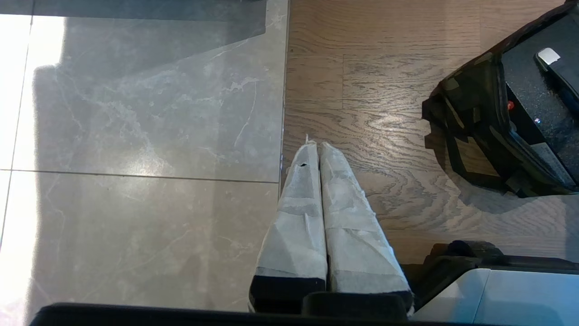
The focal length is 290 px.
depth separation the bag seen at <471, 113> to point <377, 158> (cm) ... 8
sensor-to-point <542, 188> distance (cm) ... 50
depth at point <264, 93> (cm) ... 65
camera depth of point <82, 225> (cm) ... 62
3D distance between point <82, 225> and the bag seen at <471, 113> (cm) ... 82
